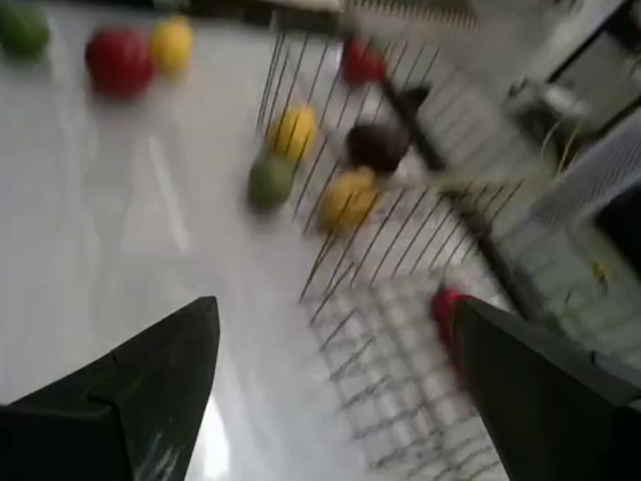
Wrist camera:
How far is the spot at (505, 162) from me, looking through this camera?
(1) 2621 millimeters
(2) 5276 millimeters
1
Give the depth of the spot at (554, 118) relative to the camera.
(1) 1591 millimeters
(2) 10889 millimeters
(3) 3020 millimeters
(4) 5735 millimeters
3
I'd like the distance from the camera to the spot at (11, 166).
(1) 175 millimeters
(2) 83 millimeters
(3) 368 millimeters
(4) 39 millimeters
3
